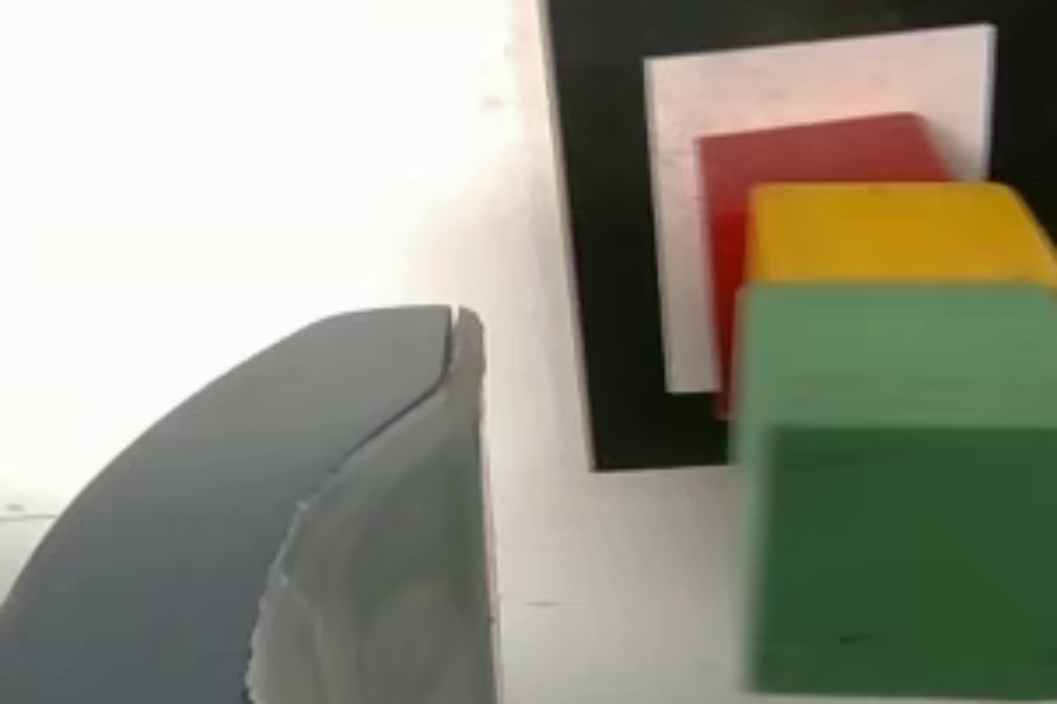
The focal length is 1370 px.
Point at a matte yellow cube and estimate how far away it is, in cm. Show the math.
Position in the image: (971, 229)
Edges: (752, 226), (1049, 242)
Span in the image = sqrt((1049 - 752)^2 + (242 - 226)^2) = 297 px
Actual span: about 4.3 cm
Distance from the camera = focal length * actual span / span in the image = 1370 * 4.3 / 297 = 19.8 cm
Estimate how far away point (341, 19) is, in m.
0.254
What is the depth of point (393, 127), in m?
0.263
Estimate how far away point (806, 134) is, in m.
0.253
